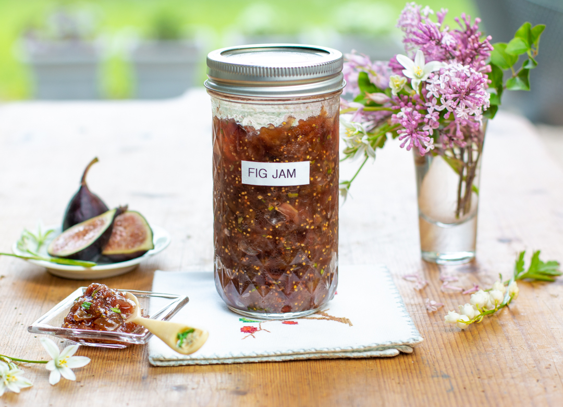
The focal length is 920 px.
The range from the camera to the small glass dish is 46.8 centimeters.
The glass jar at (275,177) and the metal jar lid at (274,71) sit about 5.5 centimeters from each other.
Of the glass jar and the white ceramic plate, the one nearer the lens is the glass jar.
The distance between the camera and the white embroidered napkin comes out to 48.2 centimeters.
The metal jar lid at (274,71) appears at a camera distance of 44.8 centimeters.
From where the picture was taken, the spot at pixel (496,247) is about 61.3 centimeters away.
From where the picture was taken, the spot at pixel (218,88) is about 46.4 centimeters away.
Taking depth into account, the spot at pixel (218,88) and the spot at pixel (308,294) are 12.2 centimeters apart.
